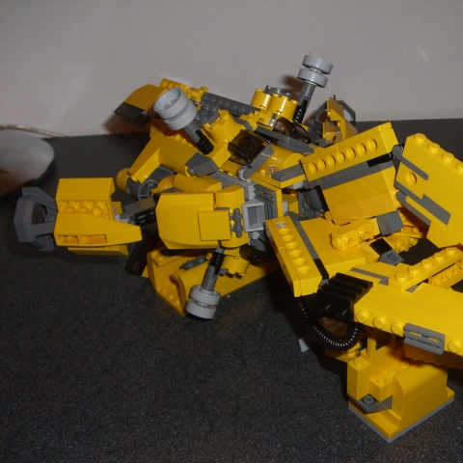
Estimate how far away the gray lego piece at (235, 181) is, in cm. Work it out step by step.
Endpoints: (211, 173), (254, 196)
Actual size ≈ 2.7 cm
Apparent size = √((254 - 211)² + (196 - 173)²) = 49 px
Focal length ≈ 680 px
Distance from the camera = focal length × actual size / apparent size = 680 × 2.7 / 49 = 37.5 cm
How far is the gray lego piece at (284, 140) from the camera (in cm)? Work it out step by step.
Endpoints: (255, 130), (312, 152)
Actual size ≈ 3.4 cm
Apparent size = √((312 - 255)² + (152 - 130)²) = 61 px
Distance from the camera = focal length × actual size / apparent size = 680 × 3.4 / 61 = 37.9 cm
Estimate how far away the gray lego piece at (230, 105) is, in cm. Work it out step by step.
Endpoints: (203, 93), (259, 111)
Actual size ≈ 3.7 cm
Apparent size = √((259 - 203)² + (111 - 93)²) = 59 px
Distance from the camera = focal length × actual size / apparent size = 680 × 3.7 / 59 = 42.6 cm
